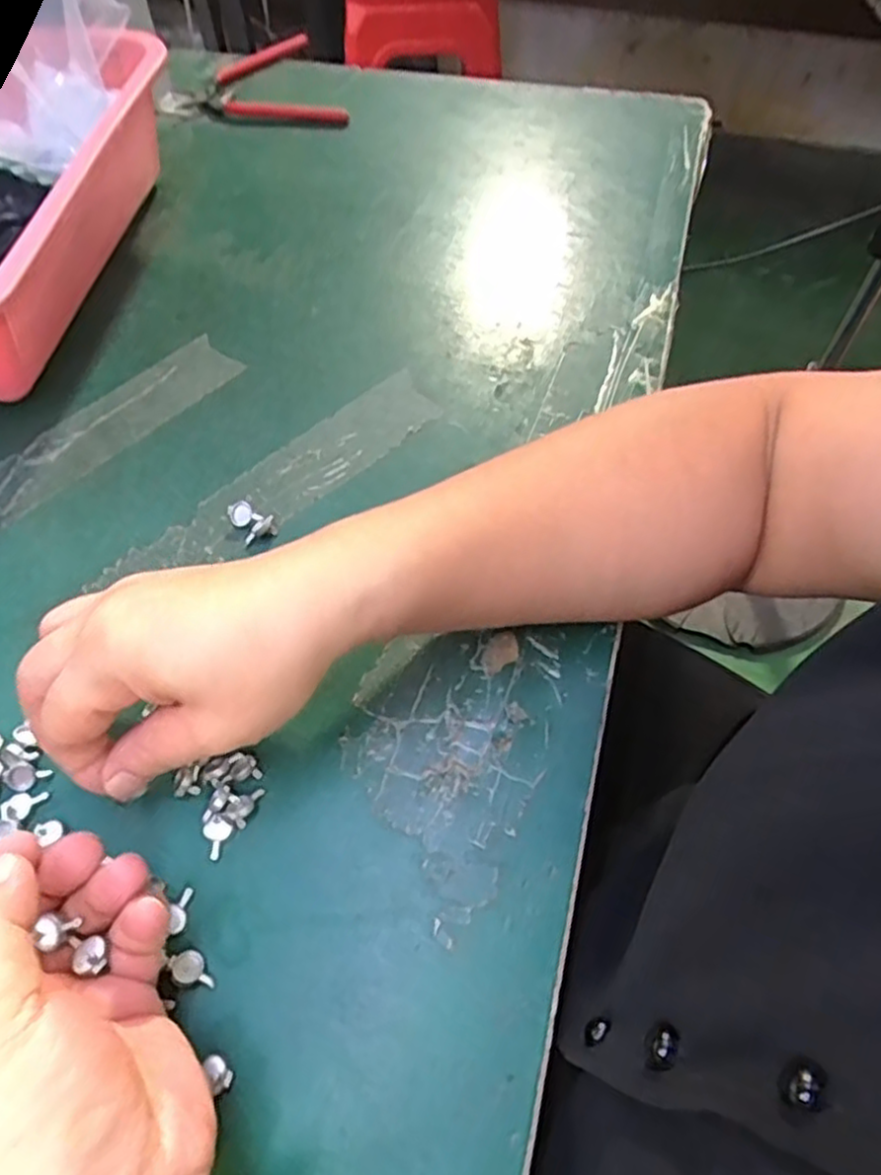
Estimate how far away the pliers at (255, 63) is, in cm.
56.9
